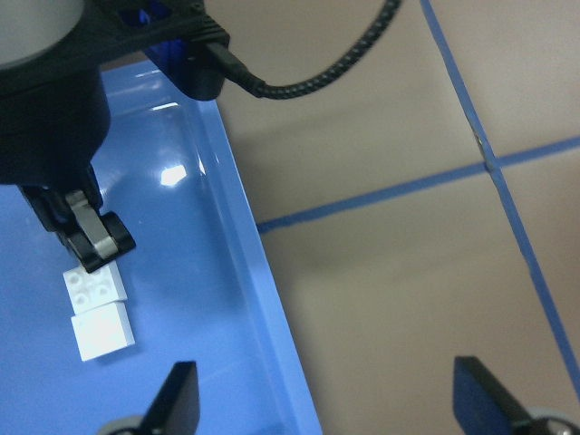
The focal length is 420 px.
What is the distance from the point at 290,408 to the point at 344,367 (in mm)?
53

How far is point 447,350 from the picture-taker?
32.2 centimetres

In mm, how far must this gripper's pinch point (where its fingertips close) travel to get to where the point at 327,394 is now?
170

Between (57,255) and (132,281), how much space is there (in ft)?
0.203

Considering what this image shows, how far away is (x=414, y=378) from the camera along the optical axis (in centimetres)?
31.7

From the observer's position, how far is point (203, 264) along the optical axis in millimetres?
326

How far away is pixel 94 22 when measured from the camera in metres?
0.162

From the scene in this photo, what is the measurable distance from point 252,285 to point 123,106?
18.3 centimetres

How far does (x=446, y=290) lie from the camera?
33.1 centimetres

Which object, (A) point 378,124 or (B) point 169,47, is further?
(A) point 378,124

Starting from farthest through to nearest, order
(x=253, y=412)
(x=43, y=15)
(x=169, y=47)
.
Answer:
(x=253, y=412), (x=169, y=47), (x=43, y=15)

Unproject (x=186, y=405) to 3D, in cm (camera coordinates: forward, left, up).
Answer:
(13.0, 3.2, -5.8)

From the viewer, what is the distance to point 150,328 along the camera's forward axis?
0.315 meters

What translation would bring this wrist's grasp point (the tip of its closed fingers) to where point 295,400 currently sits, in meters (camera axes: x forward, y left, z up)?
(0.124, 0.009, -0.065)

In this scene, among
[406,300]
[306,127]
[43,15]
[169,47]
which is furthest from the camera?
[306,127]

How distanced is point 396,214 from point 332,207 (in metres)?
0.052

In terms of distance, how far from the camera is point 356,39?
14.58 inches

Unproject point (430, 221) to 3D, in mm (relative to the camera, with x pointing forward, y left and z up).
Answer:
(341, -112, -3)

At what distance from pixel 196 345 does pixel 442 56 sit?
1.045ft

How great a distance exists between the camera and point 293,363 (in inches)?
11.31

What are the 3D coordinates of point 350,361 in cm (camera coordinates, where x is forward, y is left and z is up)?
(31.8, -4.4, -10.8)

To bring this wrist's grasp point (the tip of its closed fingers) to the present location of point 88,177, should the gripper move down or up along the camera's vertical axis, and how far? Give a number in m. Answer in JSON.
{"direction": "up", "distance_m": 0.078}

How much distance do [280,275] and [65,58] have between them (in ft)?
0.709

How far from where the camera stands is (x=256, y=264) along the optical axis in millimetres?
297

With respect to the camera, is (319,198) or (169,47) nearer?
(169,47)

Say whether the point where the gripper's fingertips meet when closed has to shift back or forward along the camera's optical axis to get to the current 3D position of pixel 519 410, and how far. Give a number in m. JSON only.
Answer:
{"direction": "back", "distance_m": 0.049}
